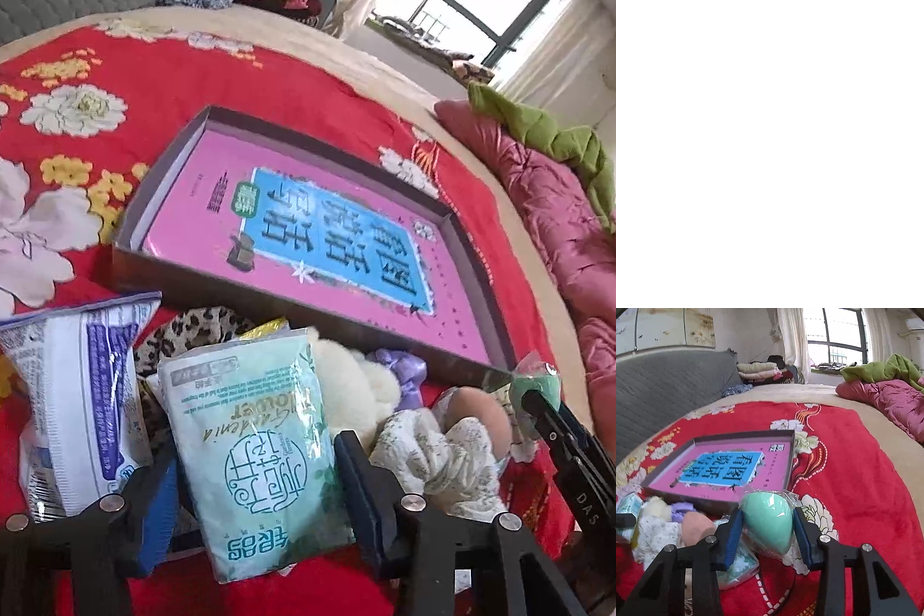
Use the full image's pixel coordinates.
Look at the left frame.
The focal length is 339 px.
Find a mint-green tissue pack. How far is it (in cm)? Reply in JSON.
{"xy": [256, 440], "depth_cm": 9.9}
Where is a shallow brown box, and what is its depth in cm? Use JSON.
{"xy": [174, 155], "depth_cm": 21.4}
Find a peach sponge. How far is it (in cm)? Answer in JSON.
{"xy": [475, 413], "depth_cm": 16.2}
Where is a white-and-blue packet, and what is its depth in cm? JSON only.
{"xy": [81, 402], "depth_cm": 9.9}
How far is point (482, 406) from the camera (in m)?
0.164
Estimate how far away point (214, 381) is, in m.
0.103
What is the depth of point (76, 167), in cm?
18.8
